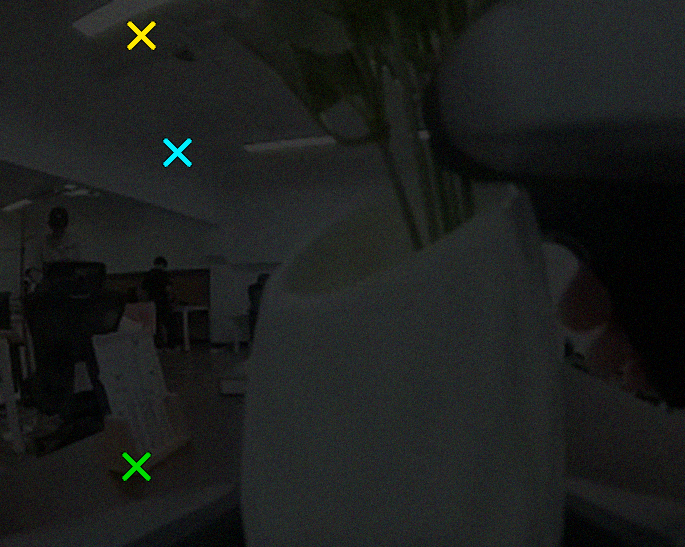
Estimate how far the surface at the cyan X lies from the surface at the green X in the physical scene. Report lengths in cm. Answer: 513cm
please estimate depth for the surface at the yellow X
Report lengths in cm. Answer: 281cm
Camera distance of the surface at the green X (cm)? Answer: 30cm
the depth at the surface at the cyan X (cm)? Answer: 457cm
